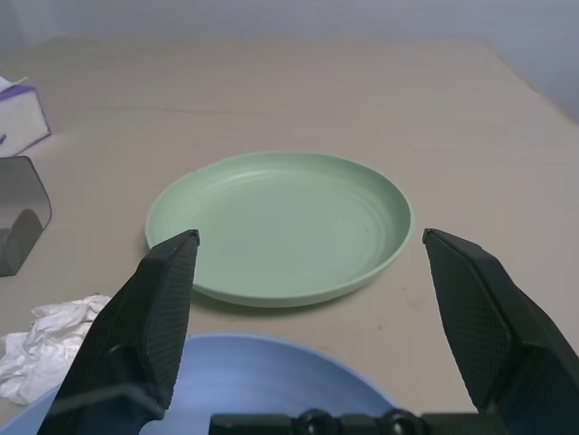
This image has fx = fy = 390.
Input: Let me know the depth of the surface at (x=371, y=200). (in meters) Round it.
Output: 0.33m
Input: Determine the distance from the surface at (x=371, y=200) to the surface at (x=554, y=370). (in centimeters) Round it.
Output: 26cm
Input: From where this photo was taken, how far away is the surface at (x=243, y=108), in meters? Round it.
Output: 0.57m
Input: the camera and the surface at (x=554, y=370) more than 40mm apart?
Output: yes
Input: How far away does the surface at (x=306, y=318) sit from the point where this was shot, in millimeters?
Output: 239mm
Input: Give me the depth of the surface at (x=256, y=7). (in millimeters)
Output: 1061mm
